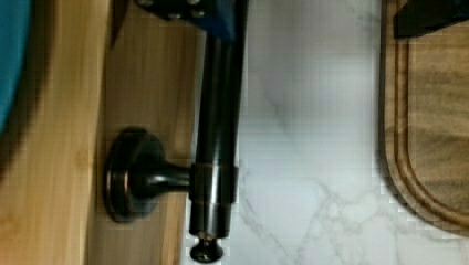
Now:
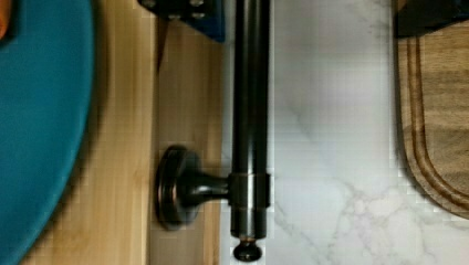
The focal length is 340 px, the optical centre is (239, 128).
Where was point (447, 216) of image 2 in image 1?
[422, 225]
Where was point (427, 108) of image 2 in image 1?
[412, 109]
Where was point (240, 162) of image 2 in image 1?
[205, 152]
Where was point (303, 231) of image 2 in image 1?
[272, 232]
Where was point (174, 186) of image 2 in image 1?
[126, 172]
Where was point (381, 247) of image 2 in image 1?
[352, 255]
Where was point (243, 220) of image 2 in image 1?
[204, 216]
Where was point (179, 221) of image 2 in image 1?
[132, 212]
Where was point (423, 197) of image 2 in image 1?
[400, 203]
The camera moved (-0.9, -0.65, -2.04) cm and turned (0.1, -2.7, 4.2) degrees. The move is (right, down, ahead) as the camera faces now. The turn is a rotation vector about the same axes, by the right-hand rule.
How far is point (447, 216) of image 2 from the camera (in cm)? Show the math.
Same point in image 1: (422, 225)
Lens distortion: small
Without the rotation = (422, 225) rotated by (-0.1, 2.7, -4.2) degrees = (450, 214)
Shift in x = 450 - 447 = 3 px, too small to triangulate
Estimated depth ≈ 24.7 cm
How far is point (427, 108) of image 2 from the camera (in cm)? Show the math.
Same point in image 1: (412, 109)
Lens distortion: small
Without the rotation = (412, 109) rotated by (-0.1, 2.7, -4.2) degrees = (431, 96)
Shift in y = 96 - 108 = -12 px
Pixels from centre = 96 - 128 = -32 px
Depth = (focal length · move down - pixels from centre · move ahead) / shift = (340 · (-0.65) - (-32) · (-2.04)) / (-12) = (-221 - 65.28) / (-12) = -286.28 / (-12) = 23.9 cm
